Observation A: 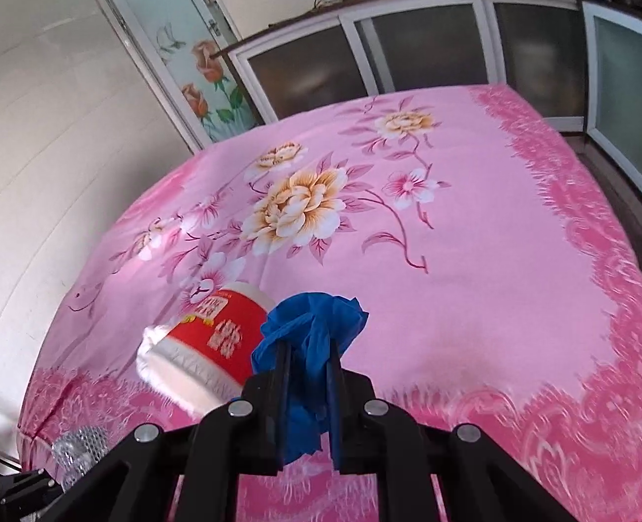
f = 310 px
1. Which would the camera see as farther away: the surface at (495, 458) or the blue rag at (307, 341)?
The farther one is the blue rag at (307, 341).
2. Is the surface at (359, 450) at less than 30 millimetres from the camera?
nope
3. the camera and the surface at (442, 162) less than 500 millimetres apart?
yep
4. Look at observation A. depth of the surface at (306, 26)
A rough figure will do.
797 millimetres.
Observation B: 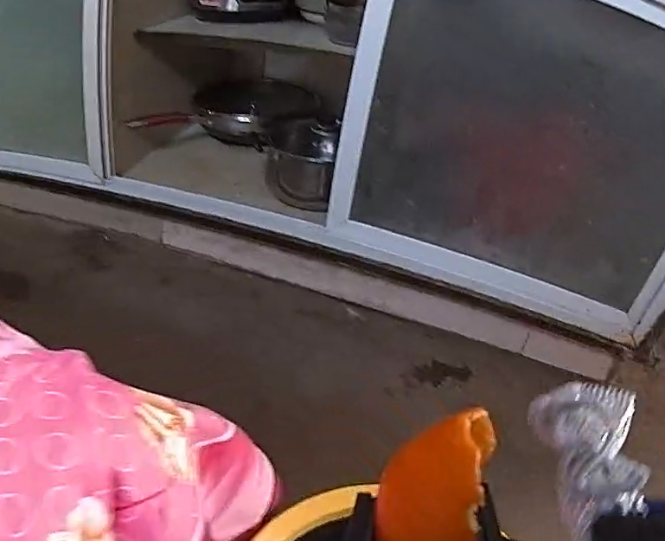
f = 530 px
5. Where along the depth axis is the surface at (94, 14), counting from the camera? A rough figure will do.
I'd say 868 millimetres.
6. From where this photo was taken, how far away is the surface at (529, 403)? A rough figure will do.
Roughly 903 millimetres.
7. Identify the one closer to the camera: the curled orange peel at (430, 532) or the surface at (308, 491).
The curled orange peel at (430, 532), it seems.
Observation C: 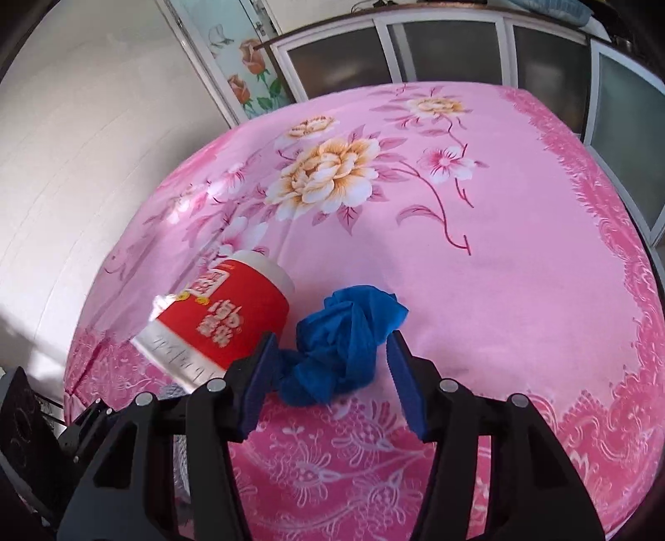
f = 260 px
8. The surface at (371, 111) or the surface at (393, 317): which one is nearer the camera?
The surface at (393, 317) is nearer the lens.
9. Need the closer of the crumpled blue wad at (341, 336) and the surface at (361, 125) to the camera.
The crumpled blue wad at (341, 336), it seems.
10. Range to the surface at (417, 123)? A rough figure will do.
Estimated at 284 millimetres.
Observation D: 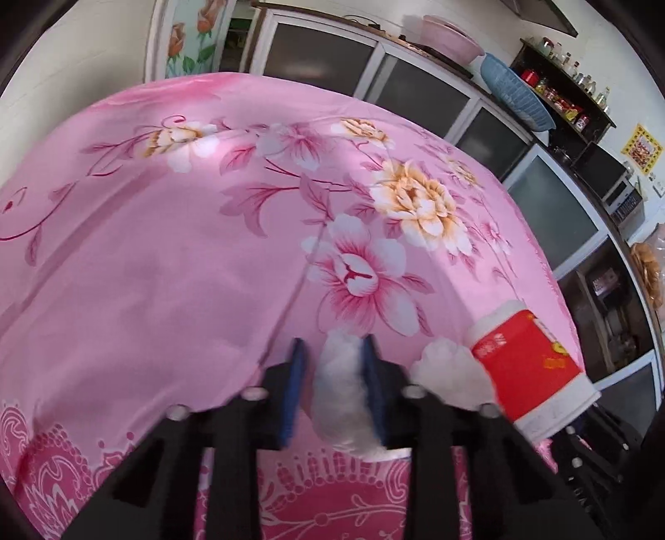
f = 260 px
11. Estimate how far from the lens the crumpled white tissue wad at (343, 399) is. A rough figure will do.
It's about 105 millimetres away.
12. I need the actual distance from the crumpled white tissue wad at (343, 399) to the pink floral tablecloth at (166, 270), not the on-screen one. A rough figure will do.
Estimated: 112 millimetres.
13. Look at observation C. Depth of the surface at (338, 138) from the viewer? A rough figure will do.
Approximately 308 millimetres.
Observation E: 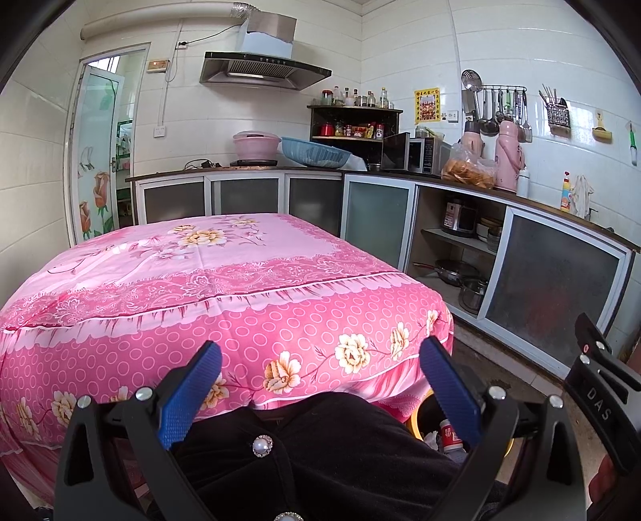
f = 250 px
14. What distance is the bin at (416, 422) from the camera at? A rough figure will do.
About 407 millimetres from the camera.
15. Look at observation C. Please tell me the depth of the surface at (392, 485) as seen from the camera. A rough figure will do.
Close to 99 millimetres.
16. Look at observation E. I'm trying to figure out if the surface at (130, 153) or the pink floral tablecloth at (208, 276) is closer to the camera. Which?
The pink floral tablecloth at (208, 276) sits closer.
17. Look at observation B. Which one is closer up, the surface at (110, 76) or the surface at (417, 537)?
Closer: the surface at (417, 537)
